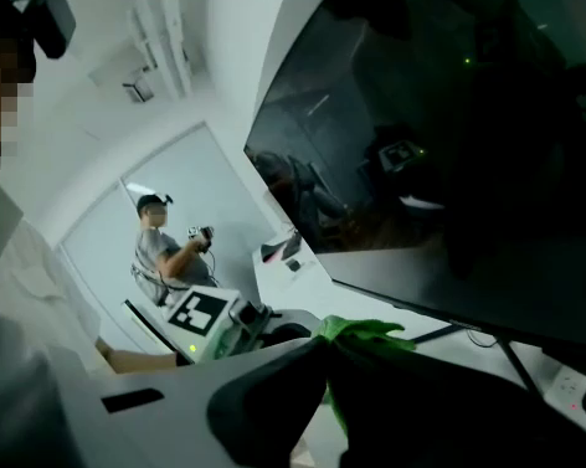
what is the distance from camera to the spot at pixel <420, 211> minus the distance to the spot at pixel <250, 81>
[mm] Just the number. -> -934
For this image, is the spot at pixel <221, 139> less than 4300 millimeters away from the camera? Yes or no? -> yes
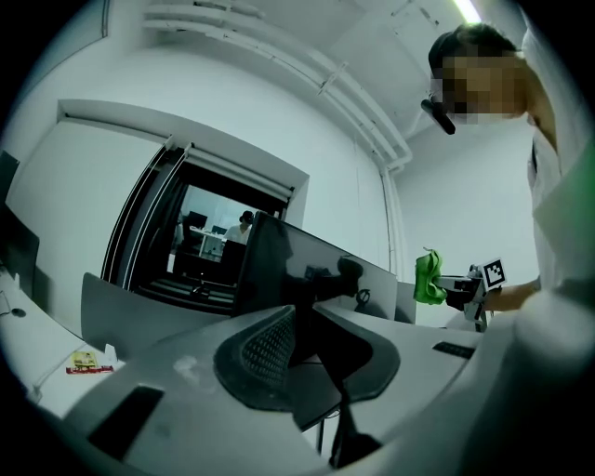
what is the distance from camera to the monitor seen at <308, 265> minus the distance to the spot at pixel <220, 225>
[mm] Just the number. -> -840
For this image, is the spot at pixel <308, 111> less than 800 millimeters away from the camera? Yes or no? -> no
